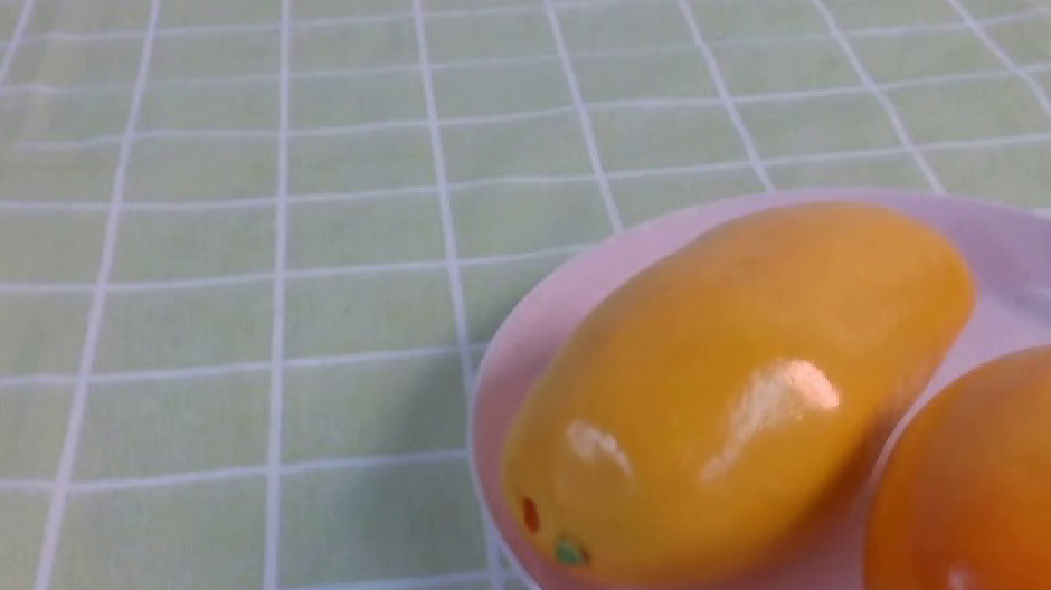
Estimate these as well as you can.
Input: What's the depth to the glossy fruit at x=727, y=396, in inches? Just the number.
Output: 9.8
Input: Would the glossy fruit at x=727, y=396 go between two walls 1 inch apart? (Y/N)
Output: N
